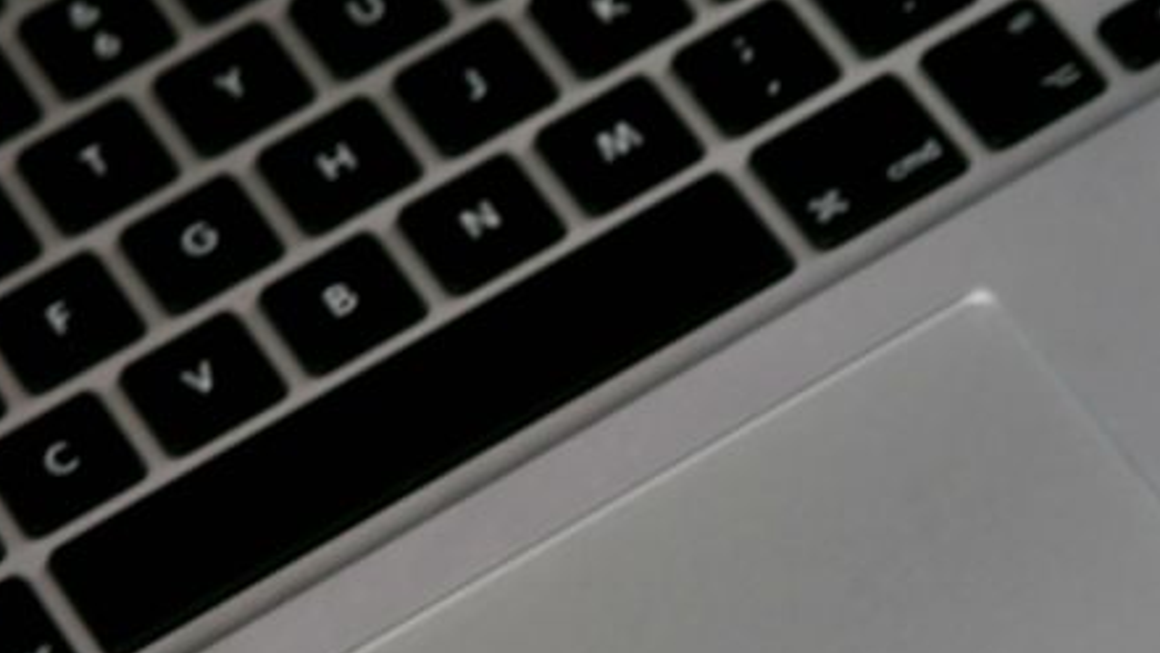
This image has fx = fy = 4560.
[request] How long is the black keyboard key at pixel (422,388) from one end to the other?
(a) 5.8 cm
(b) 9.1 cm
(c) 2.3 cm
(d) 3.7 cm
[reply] b
